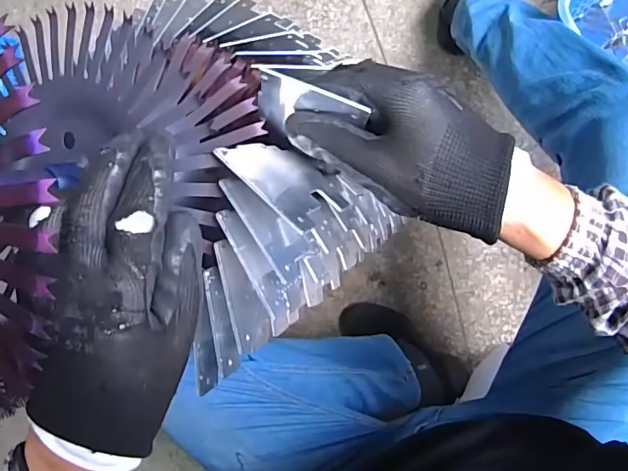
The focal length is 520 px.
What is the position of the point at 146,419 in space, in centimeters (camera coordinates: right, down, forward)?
(-8.7, 9.9, 25.5)

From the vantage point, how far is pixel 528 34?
586 mm

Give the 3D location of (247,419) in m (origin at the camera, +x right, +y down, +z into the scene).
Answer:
(-0.077, 0.227, 0.610)

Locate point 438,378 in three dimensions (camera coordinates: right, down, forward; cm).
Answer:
(20.1, 22.7, 79.2)

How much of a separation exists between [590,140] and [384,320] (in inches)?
22.48

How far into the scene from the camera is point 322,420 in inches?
24.86

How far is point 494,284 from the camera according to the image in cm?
88.3

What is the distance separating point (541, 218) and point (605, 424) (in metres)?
0.31

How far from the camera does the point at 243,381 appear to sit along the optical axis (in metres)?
0.64

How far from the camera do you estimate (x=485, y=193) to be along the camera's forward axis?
278 mm

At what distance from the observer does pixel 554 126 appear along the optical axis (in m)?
0.52

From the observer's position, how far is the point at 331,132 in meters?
0.30

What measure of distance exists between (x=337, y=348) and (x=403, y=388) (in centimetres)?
12.0

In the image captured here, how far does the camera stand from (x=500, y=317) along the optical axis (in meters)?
0.88

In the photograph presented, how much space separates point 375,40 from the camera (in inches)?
34.65
